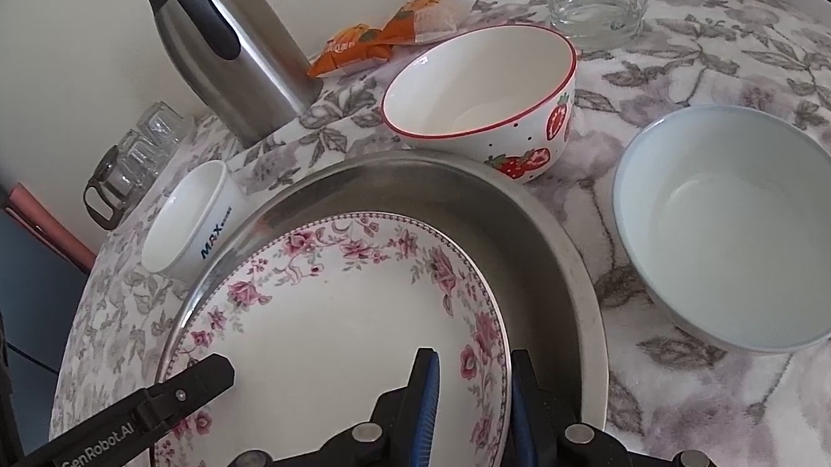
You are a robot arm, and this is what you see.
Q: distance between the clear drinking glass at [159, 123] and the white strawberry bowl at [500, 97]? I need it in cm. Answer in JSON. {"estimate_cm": 61.4}
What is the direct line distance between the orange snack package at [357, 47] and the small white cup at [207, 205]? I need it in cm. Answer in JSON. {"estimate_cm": 23.7}
